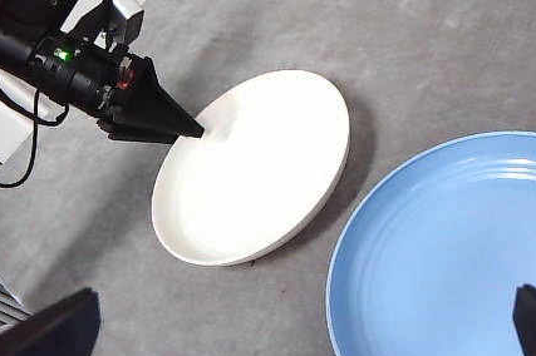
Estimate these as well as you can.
Q1. Is the white plate @ (x=239, y=189) leftwards compared to the claw?
A1. Yep.

Q2. Where is the blue plate @ (x=492, y=213) left-right relative to the gripper fingers, and how far? Reply in plain English.
A2. In the left-right direction, the blue plate @ (x=492, y=213) is displaced from the claw by 11.9 centimetres to the right.

Q3. how far forward along the gripper's pointing direction is the blue plate @ (x=492, y=213) relative to the finger tips
Reply in plain English.
A3. The gripper's remaining advance to be level with the blue plate @ (x=492, y=213) is 22.4 centimetres.

